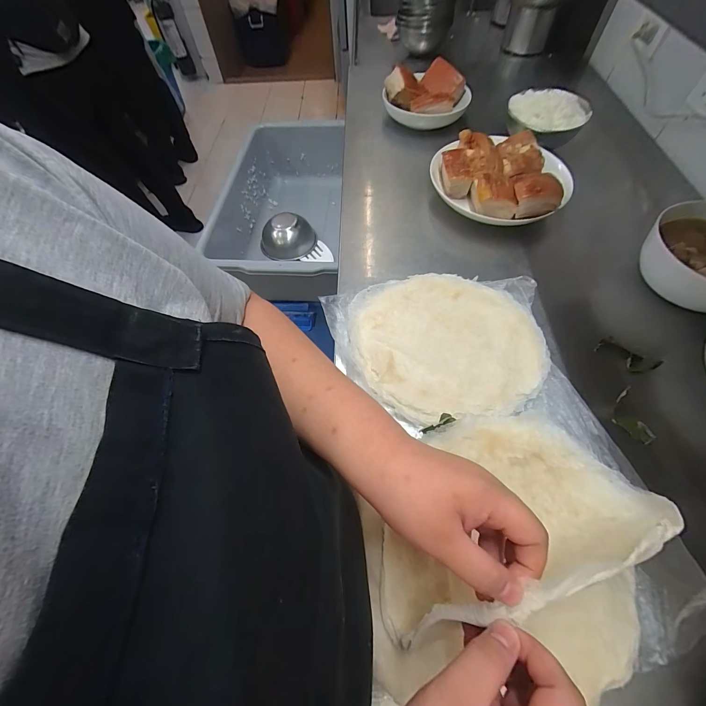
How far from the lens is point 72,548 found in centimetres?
11.3

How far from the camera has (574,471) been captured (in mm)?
340

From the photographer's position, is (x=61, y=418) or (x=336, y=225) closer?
(x=61, y=418)

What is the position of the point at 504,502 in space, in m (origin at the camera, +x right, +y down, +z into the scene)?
(0.097, 0.096, 0.204)

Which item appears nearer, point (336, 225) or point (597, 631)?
point (597, 631)

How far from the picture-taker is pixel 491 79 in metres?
1.004

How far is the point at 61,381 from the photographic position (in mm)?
125

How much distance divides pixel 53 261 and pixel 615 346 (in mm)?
616

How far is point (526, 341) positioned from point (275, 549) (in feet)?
1.396

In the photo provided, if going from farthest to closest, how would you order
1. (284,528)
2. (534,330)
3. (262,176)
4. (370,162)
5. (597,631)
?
(262,176), (370,162), (534,330), (597,631), (284,528)

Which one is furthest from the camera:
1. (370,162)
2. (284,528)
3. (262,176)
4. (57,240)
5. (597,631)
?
(262,176)

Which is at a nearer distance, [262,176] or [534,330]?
[534,330]

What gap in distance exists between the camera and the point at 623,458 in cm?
36.5

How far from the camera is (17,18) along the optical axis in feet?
2.775

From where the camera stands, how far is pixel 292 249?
3.069 ft

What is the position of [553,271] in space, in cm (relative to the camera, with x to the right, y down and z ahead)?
(36.1, -14.6, 57.6)

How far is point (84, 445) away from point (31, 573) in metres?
0.041

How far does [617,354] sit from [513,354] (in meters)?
0.156

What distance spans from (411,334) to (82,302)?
403mm

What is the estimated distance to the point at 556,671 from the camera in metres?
0.168

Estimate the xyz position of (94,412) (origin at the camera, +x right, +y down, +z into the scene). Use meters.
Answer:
(-0.105, 0.024, 0.130)

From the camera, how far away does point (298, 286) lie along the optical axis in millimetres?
753

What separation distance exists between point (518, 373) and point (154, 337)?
1.434 ft
